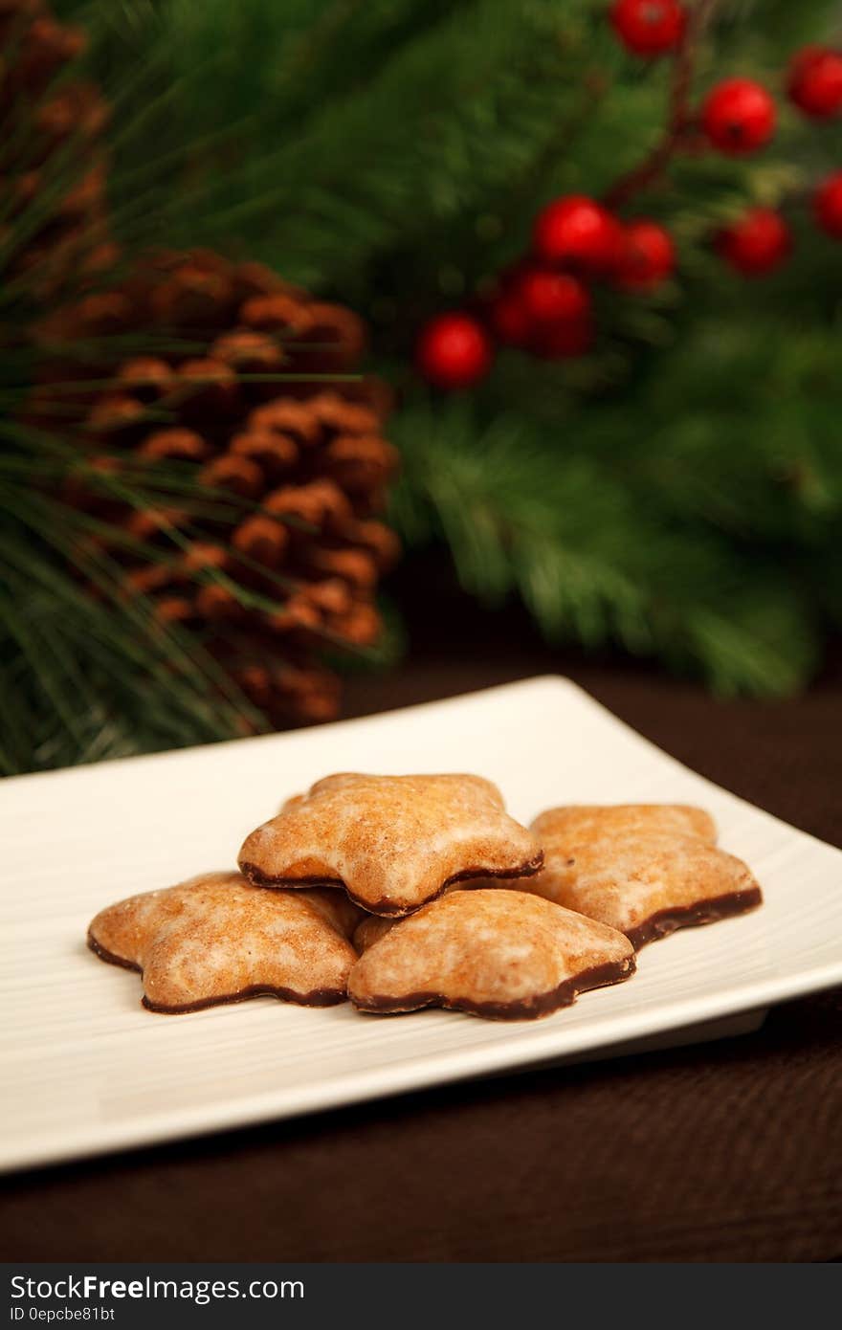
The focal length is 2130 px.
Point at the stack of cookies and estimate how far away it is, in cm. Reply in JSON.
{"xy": [429, 902], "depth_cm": 35.1}
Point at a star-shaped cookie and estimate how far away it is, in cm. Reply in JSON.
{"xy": [391, 839], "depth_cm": 35.2}
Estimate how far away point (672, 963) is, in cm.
35.4
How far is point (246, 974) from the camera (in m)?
0.345
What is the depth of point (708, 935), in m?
0.363
